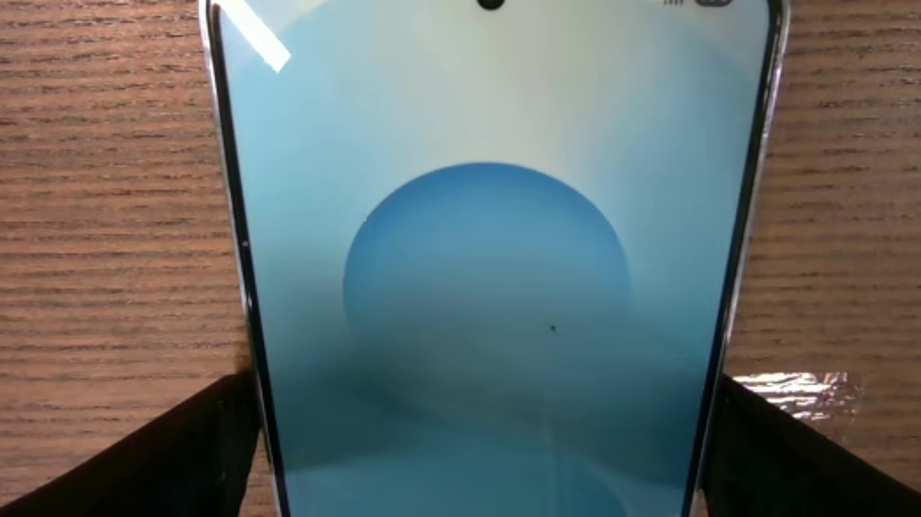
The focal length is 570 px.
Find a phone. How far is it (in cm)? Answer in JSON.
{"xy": [497, 102], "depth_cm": 7.2}
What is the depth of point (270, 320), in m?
0.08
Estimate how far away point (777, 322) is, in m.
0.09
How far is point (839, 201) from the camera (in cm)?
8.4
